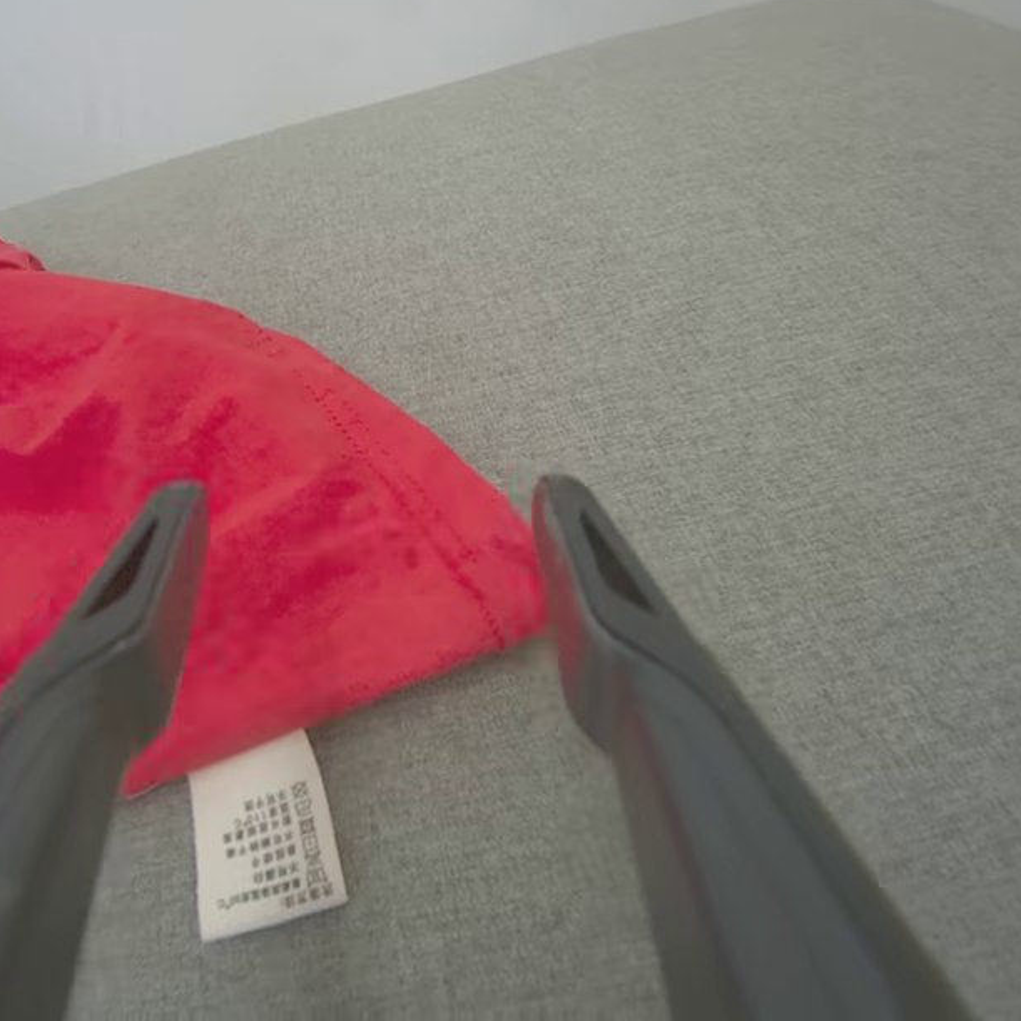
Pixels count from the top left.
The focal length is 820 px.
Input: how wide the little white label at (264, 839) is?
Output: 1.0 inches
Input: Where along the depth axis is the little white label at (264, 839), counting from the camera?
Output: 5.9 inches
